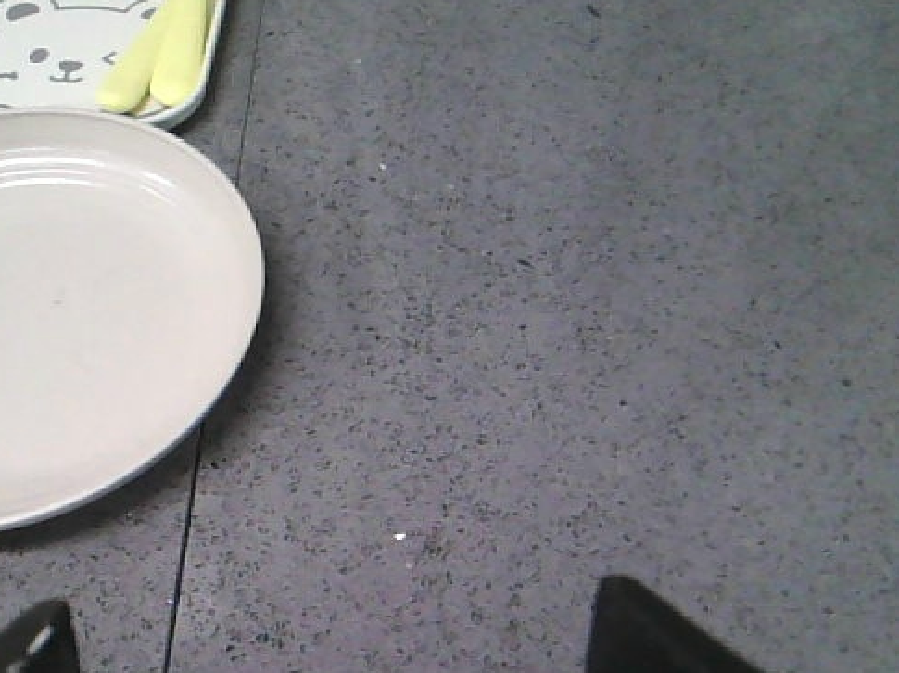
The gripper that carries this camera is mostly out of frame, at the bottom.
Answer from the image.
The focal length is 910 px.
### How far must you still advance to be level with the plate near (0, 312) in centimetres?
25.2 centimetres

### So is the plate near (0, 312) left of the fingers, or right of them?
Left

